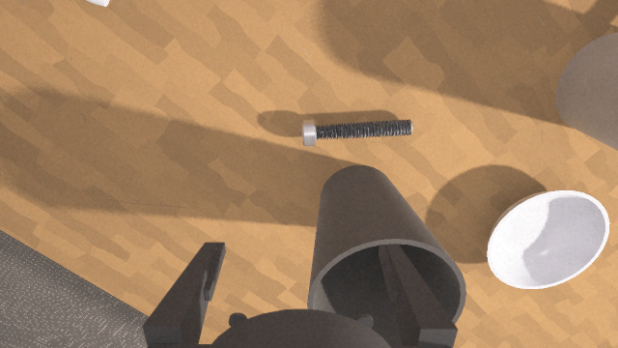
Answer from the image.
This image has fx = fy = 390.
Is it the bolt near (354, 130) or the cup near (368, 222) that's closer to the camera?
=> the cup
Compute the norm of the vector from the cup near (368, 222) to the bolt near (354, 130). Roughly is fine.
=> 9 centimeters
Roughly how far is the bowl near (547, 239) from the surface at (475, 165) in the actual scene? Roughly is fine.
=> 10 centimeters
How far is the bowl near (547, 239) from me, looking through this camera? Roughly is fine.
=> 32 centimeters
